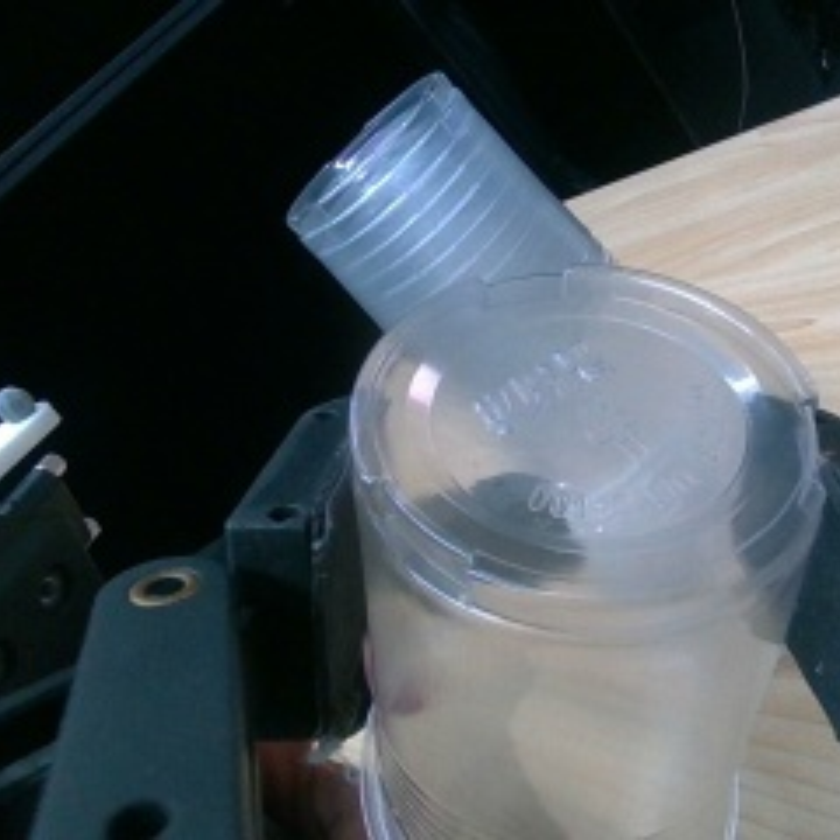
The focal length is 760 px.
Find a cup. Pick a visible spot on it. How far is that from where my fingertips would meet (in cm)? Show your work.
Where the fingertips would meet: pixel (548, 463), depth: about 11.2 cm
Cup: pixel (586, 456), depth: about 9.2 cm
Ahead = object depth - fingertip depth = 9.2 - 11.2 = -2.0 cm
Right of the fingertips: about 0.3 cm
Down from the fingertips: about -0.2 cm
Straight-line distance = sqrt(ahead^2 + right^2 + down^2) = sqrt((-2.0)^2 + 0.3^2 + (-0.2)^2) = 2.0 cm
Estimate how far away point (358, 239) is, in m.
0.167
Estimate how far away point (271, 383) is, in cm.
98.3
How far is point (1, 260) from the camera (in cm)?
80.4
